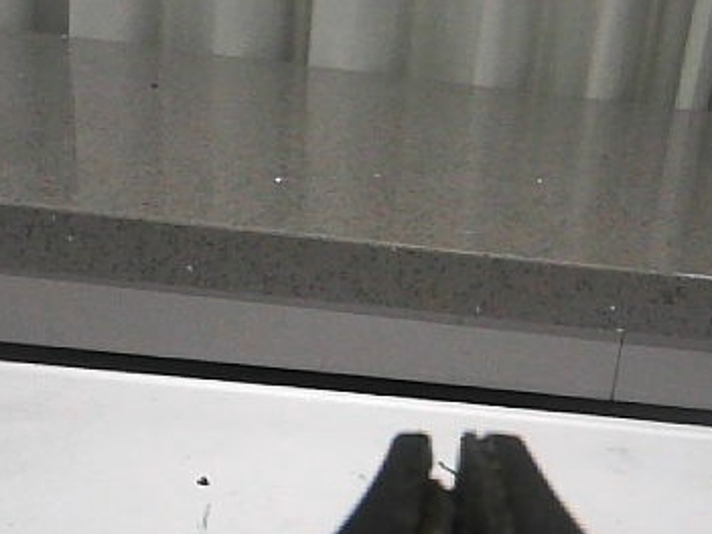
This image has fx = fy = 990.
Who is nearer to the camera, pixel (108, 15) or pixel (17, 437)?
pixel (17, 437)
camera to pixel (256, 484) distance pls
0.498 m
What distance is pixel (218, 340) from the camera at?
0.603 m
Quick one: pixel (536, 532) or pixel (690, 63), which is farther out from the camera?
pixel (690, 63)
